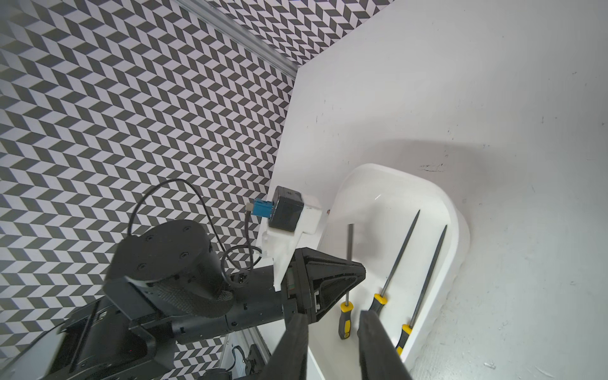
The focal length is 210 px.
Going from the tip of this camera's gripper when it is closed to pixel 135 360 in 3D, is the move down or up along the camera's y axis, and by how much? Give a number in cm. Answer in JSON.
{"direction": "down", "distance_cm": 7.7}

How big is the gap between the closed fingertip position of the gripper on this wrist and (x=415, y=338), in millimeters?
134

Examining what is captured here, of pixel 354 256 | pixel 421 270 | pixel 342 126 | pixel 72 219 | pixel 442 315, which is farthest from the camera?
pixel 72 219

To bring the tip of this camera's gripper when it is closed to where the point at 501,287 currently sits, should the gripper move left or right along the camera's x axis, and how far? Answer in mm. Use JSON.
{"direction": "right", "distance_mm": 166}

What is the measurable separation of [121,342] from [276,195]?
0.551 feet

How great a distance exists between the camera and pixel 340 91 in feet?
1.429

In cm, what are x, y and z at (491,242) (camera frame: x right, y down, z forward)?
(16.8, 4.1, 20.0)

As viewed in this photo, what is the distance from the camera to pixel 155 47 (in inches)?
19.91

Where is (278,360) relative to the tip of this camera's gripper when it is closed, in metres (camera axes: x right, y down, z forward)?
(-0.011, -0.003, -0.029)

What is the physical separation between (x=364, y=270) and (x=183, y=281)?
0.181m

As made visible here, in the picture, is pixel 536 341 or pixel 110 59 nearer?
pixel 536 341

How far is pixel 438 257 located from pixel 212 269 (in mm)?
228

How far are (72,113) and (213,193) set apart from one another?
31.9 centimetres

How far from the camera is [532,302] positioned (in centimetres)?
17.3

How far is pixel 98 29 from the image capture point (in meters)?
0.450

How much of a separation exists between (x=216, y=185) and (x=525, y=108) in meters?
0.647

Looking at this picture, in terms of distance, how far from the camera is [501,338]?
18.2 cm

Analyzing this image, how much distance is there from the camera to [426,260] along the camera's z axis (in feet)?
0.784

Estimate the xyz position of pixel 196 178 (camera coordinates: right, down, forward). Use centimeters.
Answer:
(-32.7, -4.4, 59.6)

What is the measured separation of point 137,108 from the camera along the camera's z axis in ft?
1.662

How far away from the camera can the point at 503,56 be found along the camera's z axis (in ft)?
0.742

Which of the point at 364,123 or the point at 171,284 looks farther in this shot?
the point at 364,123

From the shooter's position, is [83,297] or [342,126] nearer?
[342,126]

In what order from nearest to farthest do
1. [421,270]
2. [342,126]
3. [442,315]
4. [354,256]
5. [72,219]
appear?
1. [442,315]
2. [421,270]
3. [354,256]
4. [342,126]
5. [72,219]

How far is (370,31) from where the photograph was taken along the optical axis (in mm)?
398

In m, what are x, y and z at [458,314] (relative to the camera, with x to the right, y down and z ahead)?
(0.142, 0.108, 0.208)

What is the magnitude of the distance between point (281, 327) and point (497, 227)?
22.0cm
